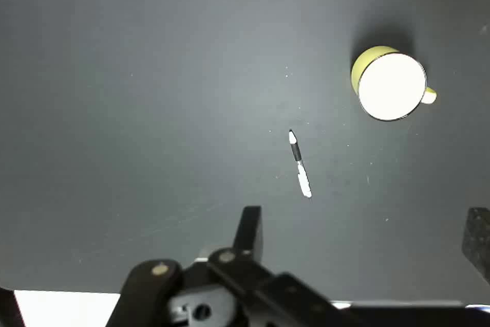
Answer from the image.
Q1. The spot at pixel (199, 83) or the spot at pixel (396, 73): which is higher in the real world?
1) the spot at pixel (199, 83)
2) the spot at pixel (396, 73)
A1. 2)

